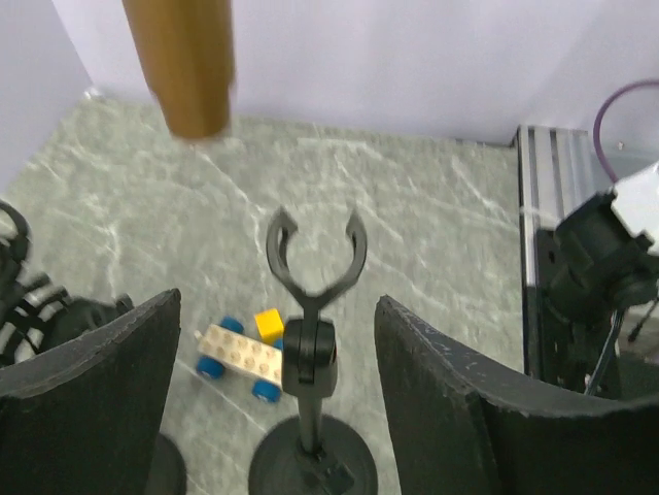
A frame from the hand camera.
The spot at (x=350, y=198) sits 59.5 cm from the camera.
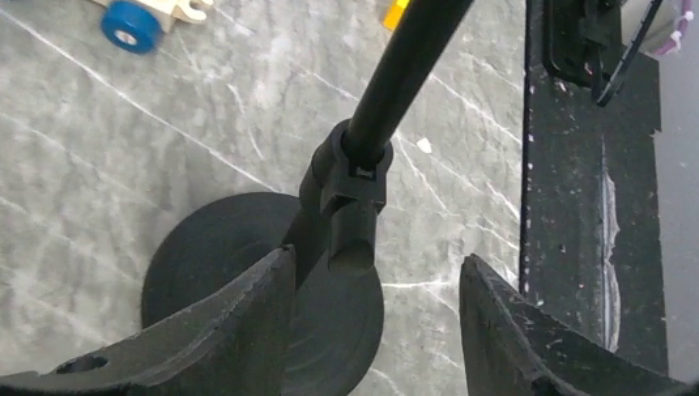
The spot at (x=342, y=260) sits 15.1 cm from the camera.
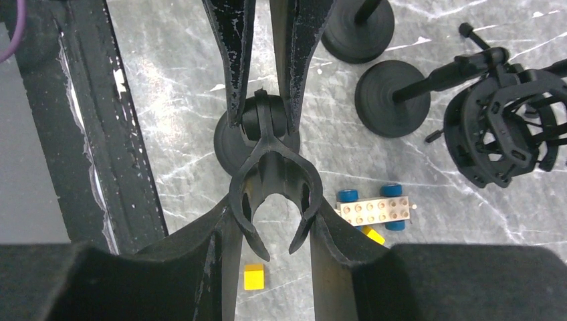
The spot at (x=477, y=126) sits 21.9 cm from the camera.
